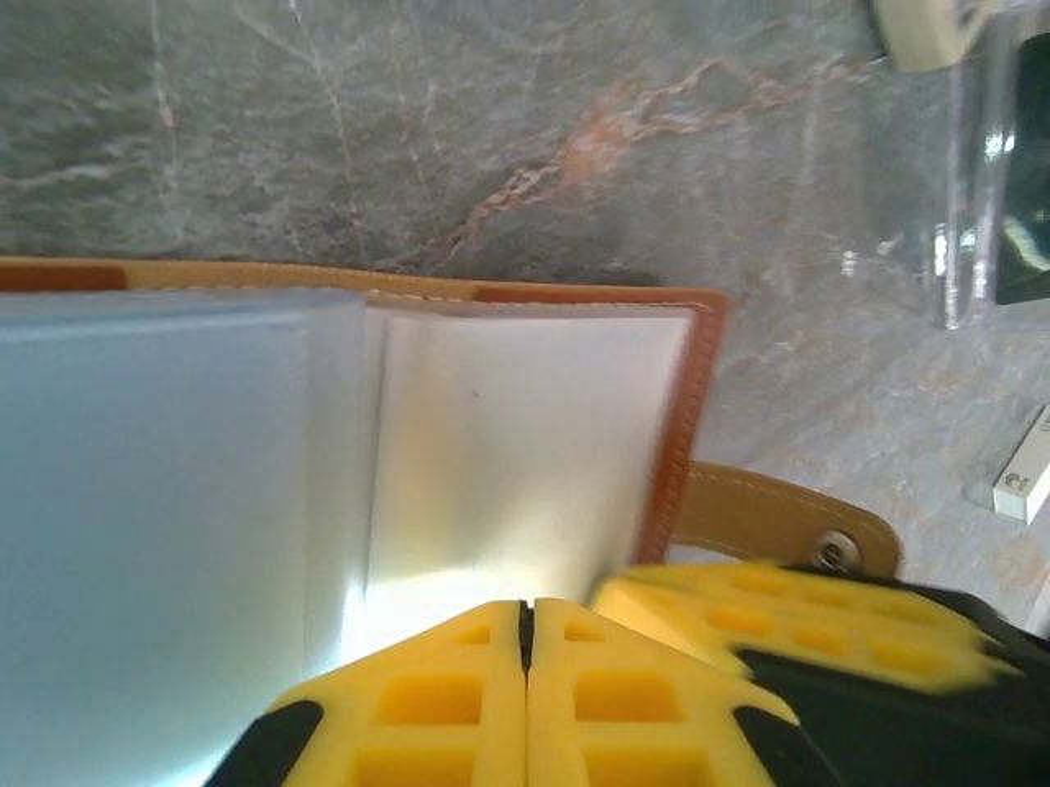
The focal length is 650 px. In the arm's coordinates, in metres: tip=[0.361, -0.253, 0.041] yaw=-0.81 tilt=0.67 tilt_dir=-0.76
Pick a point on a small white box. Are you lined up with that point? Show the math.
Small white box: pixel (1022, 487)
Spot straight below the gripper: (447, 560)
Gap right in the picture ≈ 0.316 m
Gap up in the picture ≈ -0.108 m (as if seen from straight overhead; perspective puts the point's pixel above the landing spot)
Picture right, in the arm's axes = (cos(yaw), sin(yaw)) = (cos(-0.81), sin(-0.81)) = (0.689, -0.724)
Picture up, in the arm's axes = (-sin(yaw), cos(yaw)) = (0.724, 0.689)
Move = gap right * picture right + gap up * picture up = 0.316 * (0.689, -0.724) + (-0.108) * (0.724, 0.689) = (0.140, -0.303) m
Target = tip + move = (0.361, -0.253) + (0.140, -0.303) = (0.501, -0.556) m
Length of the move = sqrt(0.140^2 + (-0.303)^2) = 0.334 m
Lined up (within 0.02 m)? 0.334 >= 0.02, so no
